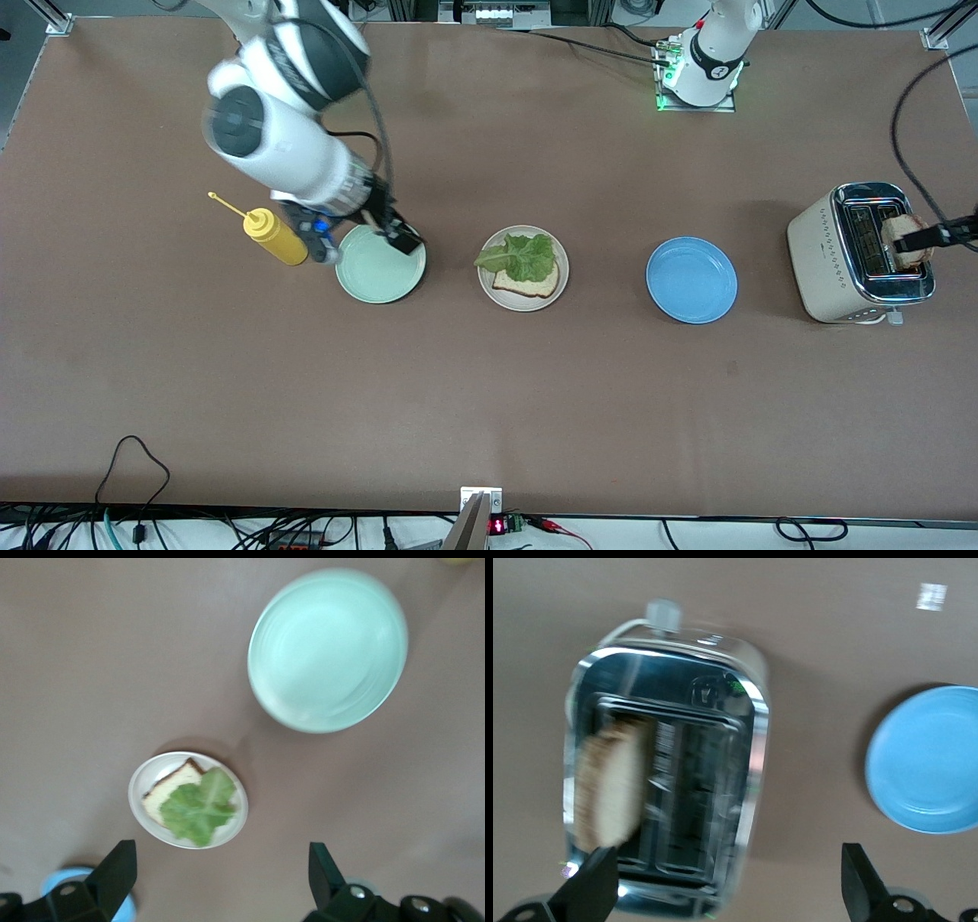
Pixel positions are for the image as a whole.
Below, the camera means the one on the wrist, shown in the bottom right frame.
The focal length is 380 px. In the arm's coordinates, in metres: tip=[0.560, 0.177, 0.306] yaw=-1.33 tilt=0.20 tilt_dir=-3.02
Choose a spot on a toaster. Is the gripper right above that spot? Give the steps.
Toaster: pixel (664, 765)
Going straight down, the gripper lands at: (747, 740)
Error right in the image: about -0.067 m
Error up in the image: about -0.020 m
Image right, in the arm's axes = (cos(yaw), sin(yaw)) = (cos(-1.33), sin(-1.33)) = (0.238, -0.971)
Image up, in the arm's axes = (-sin(yaw), cos(yaw)) = (0.971, 0.238)
Move = error right * image right + error up * image up = -0.067 * (0.238, -0.971) + (-0.020) * (0.971, 0.238) = (-0.035, 0.060) m
Target = tip + move = (0.560, 0.177) + (-0.035, 0.060) = (0.525, 0.237) m
Distance to move = sqrt((-0.035)^2 + 0.060^2) = 0.069 m
Lined up (within 0.02 m)? 0.069 >= 0.02, so no
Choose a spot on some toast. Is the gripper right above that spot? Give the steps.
Toast: pixel (611, 785)
Going straight down, the gripper lands at: (747, 740)
Error right in the image: about -0.100 m
Error up in the image: about -0.024 m
Image right, in the arm's axes = (cos(yaw), sin(yaw)) = (cos(-1.33), sin(-1.33)) = (0.238, -0.971)
Image up, in the arm's axes = (-sin(yaw), cos(yaw)) = (0.971, 0.238)
Move = error right * image right + error up * image up = -0.100 * (0.238, -0.971) + (-0.024) * (0.971, 0.238) = (-0.047, 0.091) m
Target = tip + move = (0.560, 0.177) + (-0.047, 0.091) = (0.513, 0.268) m
Distance to move = sqrt((-0.047)^2 + 0.091^2) = 0.102 m
Lined up (within 0.02 m)? 0.102 >= 0.02, so no
